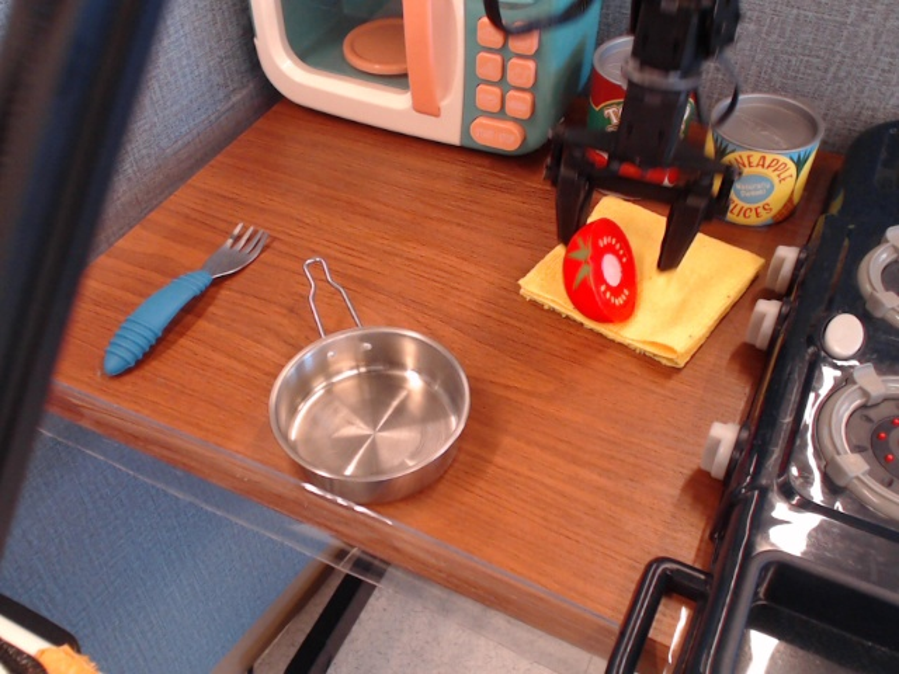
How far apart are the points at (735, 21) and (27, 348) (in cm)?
37.3
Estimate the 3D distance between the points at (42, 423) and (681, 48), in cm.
33.7
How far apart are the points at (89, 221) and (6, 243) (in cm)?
1.7
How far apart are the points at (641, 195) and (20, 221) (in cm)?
36.4
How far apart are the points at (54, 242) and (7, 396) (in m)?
0.034
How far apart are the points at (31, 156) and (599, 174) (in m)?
0.357
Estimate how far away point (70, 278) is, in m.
0.174
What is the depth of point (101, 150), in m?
0.168
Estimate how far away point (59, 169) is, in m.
0.162
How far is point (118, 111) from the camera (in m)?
0.167
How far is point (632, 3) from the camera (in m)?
0.415
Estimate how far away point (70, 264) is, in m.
0.173
